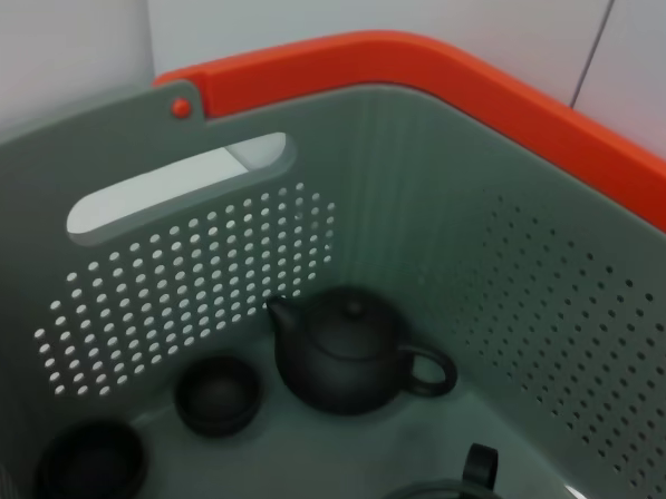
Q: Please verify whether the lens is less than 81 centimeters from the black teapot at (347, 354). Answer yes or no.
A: yes
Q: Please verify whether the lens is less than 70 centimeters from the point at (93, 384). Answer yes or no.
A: yes
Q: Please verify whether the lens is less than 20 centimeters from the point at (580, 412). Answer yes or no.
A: no
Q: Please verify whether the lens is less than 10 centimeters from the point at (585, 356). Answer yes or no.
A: no
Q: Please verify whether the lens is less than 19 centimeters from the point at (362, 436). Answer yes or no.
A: no
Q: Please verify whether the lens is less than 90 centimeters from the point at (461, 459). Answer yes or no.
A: yes
